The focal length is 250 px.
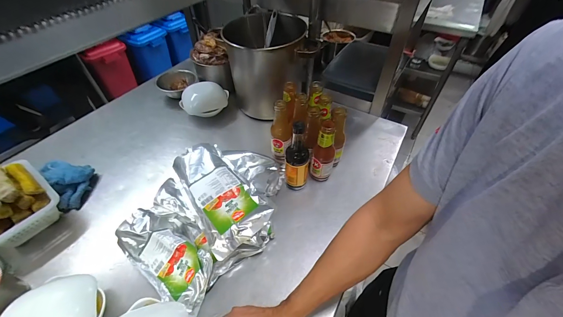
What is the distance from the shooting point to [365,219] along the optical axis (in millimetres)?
390

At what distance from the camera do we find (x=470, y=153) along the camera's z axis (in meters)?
0.253

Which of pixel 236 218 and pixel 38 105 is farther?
pixel 38 105

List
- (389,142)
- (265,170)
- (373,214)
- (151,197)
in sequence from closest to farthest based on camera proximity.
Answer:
1. (373,214)
2. (265,170)
3. (151,197)
4. (389,142)

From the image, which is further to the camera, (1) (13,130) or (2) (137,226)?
(1) (13,130)

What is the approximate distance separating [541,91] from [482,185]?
90mm

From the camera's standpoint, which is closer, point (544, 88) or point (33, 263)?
point (544, 88)

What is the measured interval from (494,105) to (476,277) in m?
0.167

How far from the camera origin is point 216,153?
607 mm

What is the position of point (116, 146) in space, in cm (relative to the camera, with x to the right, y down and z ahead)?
(-51.4, -3.6, 77.3)

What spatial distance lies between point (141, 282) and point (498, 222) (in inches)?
24.15

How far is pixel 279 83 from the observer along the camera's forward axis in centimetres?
84.1

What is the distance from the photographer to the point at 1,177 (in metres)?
0.564

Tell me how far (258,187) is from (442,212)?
1.220ft

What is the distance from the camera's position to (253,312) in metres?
0.426

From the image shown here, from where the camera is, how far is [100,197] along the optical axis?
2.162 feet

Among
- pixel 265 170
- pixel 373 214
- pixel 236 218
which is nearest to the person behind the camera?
pixel 373 214

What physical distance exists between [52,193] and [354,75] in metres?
0.958

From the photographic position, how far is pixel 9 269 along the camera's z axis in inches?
21.29

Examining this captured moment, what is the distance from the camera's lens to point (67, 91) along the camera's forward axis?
156.1cm

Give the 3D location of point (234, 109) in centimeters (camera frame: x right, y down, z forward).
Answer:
(-17.3, -17.7, 90.4)

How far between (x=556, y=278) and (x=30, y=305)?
0.709 meters

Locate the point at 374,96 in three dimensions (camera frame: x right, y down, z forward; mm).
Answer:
(320, -212, 851)
